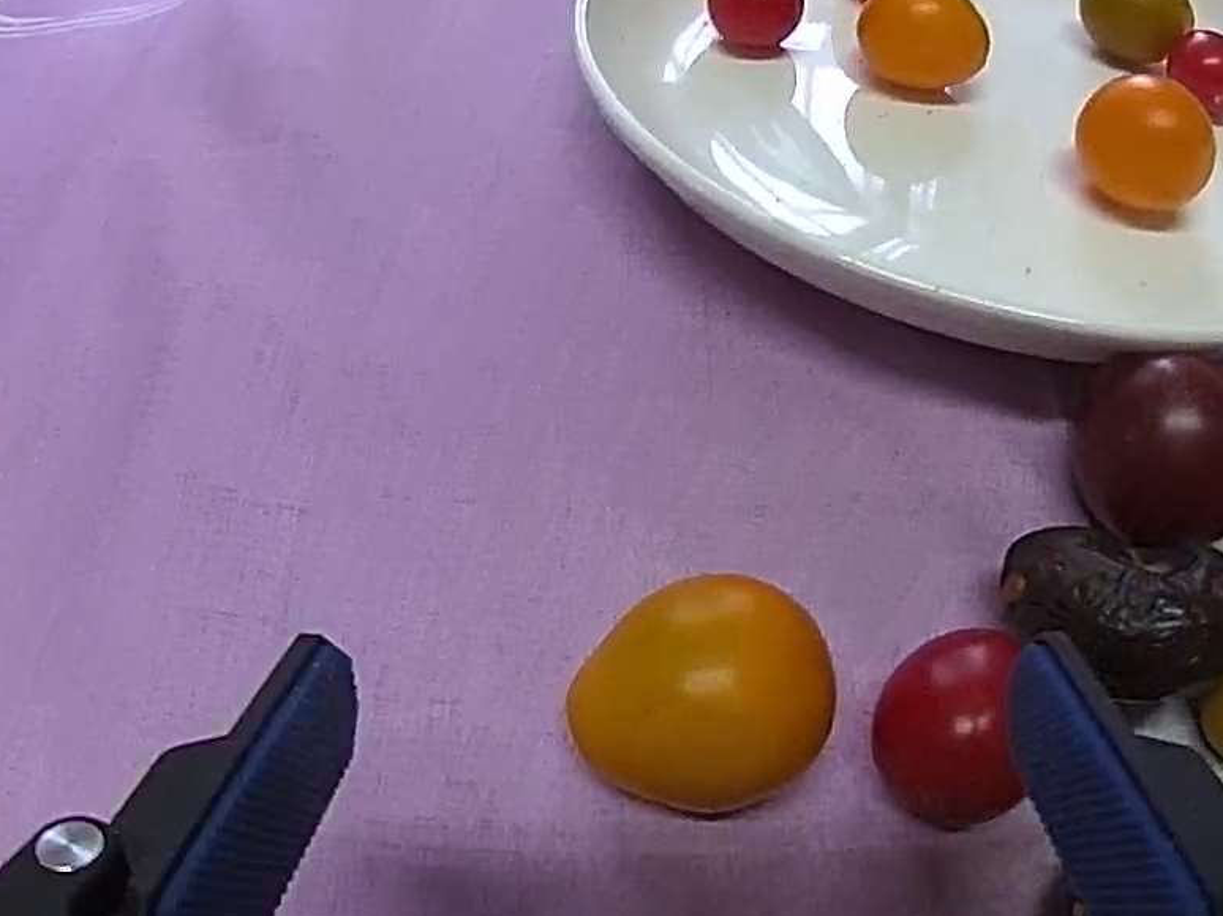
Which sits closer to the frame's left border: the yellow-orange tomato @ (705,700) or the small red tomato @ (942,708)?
The yellow-orange tomato.
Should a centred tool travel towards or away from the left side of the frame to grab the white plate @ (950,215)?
Away from.
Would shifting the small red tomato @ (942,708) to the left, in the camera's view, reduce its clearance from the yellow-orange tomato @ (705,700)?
Yes.
